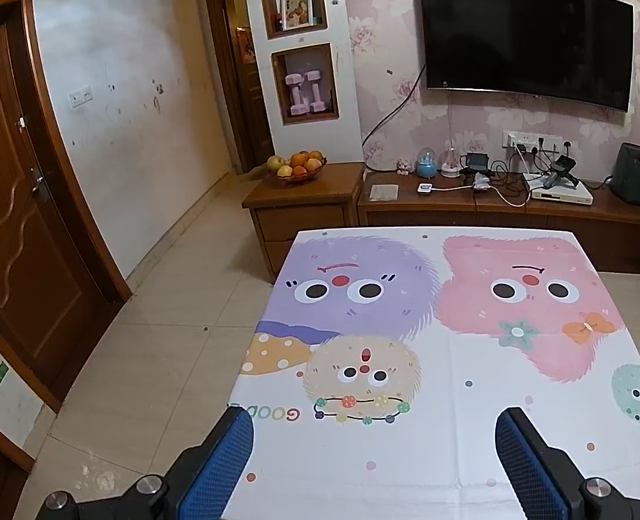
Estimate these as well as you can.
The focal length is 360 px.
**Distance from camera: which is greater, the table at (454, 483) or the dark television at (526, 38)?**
the dark television

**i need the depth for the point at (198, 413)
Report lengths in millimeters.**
about 1253 mm

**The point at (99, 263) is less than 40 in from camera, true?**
no

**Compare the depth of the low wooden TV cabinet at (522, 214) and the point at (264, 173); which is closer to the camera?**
the low wooden TV cabinet at (522, 214)

